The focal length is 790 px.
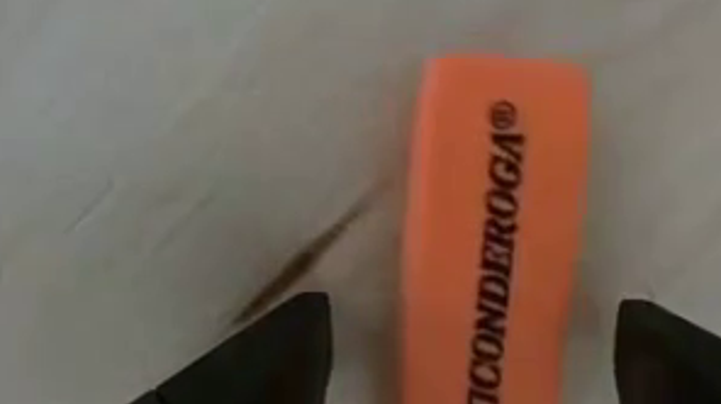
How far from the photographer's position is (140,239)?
100mm

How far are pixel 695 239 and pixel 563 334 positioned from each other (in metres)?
0.025

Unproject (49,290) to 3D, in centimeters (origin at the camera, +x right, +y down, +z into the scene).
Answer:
(-3.9, 1.1, 10.0)

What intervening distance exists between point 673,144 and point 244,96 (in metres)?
0.056

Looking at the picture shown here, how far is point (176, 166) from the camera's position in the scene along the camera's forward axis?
0.099 metres

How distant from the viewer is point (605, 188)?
10.2 cm

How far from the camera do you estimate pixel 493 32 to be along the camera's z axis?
0.099m

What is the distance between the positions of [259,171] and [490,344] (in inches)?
1.40

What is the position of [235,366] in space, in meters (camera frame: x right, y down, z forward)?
(-0.013, 0.017, 0.081)

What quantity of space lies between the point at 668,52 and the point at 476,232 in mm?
36

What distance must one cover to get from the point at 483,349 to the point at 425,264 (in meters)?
0.013

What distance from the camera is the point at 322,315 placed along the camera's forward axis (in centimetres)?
9.8

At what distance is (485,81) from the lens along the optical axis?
8.9 centimetres

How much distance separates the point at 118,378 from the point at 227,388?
0.032 meters

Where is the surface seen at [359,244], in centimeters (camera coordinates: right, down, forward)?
(0.0, 0.5, 10.2)

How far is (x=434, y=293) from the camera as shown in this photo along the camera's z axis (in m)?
0.093

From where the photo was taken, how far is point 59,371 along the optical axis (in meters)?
0.102

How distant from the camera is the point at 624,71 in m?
0.100
